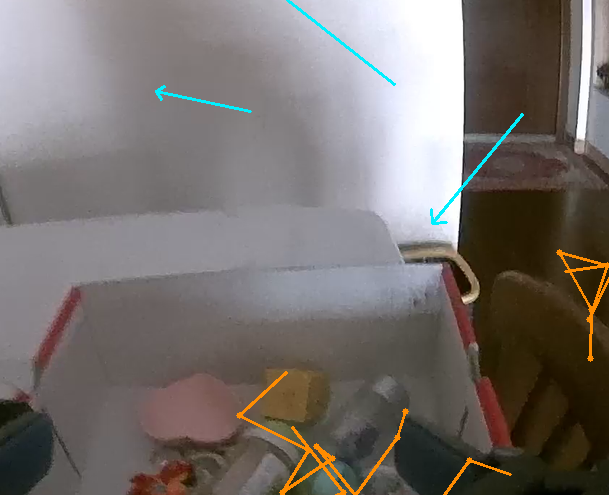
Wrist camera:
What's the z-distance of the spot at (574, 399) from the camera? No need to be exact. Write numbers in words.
Forty-one centimetres
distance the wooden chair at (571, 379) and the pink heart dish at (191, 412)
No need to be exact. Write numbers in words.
Thirty-one centimetres
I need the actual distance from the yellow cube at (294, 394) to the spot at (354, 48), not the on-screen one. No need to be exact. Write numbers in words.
One hundred two centimetres
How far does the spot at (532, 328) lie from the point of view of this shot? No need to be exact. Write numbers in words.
Forty-seven centimetres
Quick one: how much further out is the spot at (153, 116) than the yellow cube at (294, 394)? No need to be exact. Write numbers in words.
Ninety-three centimetres
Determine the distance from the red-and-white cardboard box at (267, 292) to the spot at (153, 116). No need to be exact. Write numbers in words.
One hundred one centimetres
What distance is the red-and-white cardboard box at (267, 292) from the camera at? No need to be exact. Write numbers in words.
Thirty-seven centimetres
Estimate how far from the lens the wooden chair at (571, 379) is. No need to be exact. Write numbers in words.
Forty-one centimetres
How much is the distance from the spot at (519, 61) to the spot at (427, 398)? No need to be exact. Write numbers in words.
Two hundred seventy-two centimetres
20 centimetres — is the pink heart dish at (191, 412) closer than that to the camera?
Nope
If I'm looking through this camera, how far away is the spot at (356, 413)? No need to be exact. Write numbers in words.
Thirty-four centimetres
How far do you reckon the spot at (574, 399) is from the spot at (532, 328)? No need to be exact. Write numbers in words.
Eight centimetres
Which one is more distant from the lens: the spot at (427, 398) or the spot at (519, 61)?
The spot at (519, 61)
